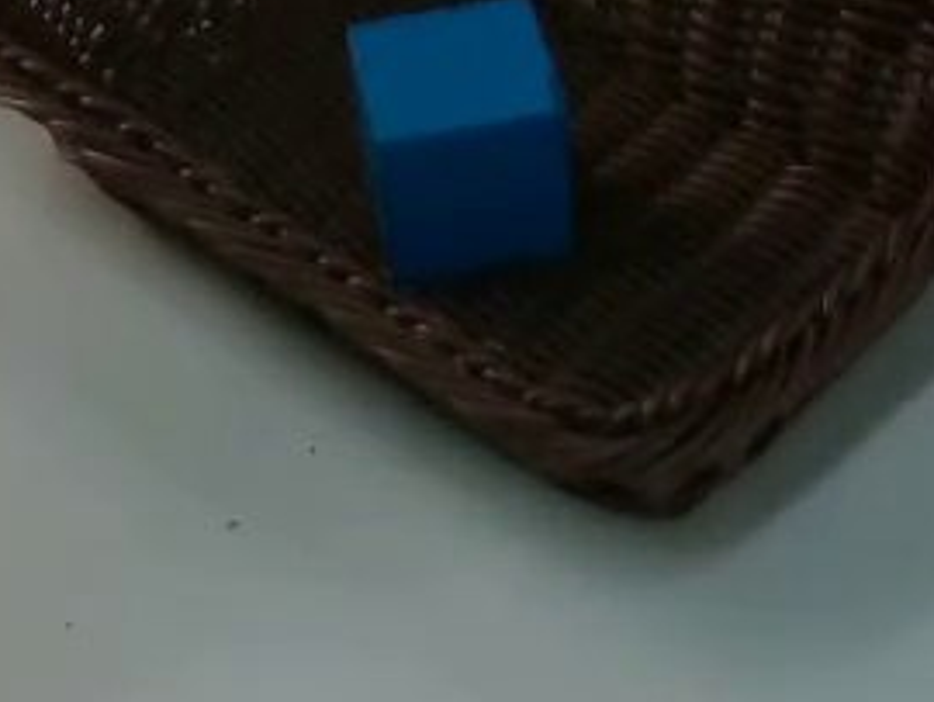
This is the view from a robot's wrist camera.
the blue cube breadth = 0.05 m
camera depth of the blue cube = 0.53 m
